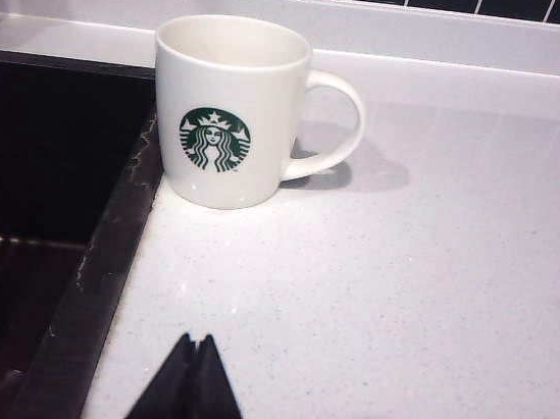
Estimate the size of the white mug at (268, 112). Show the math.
True span ≈ 11.7 cm
Edges: (157, 112), (364, 112)
Apparent span = 364 − 157 = 207 px
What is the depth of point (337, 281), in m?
0.238
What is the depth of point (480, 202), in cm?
30.9
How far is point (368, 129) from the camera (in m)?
0.380
